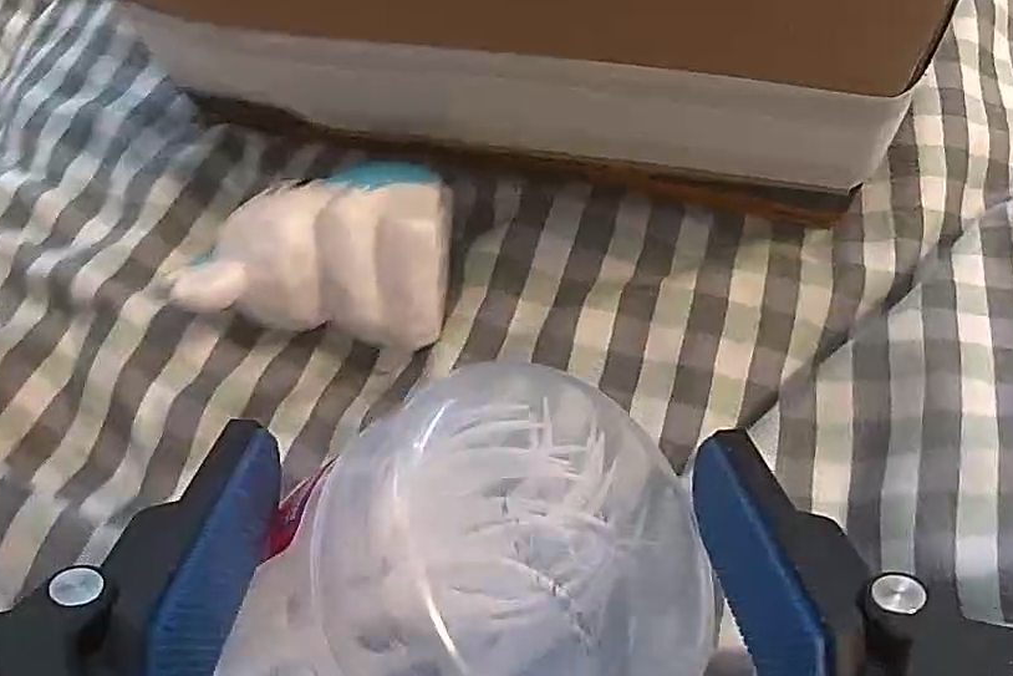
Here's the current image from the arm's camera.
Is the white toy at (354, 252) too wide for a parallel gripper with a 2.4 inches stroke?
[A] Yes [B] No
-> [B]
right or left: to end up in the horizontal centre of the frame, which way does the white toy move?
[A] left [B] right
-> [B]
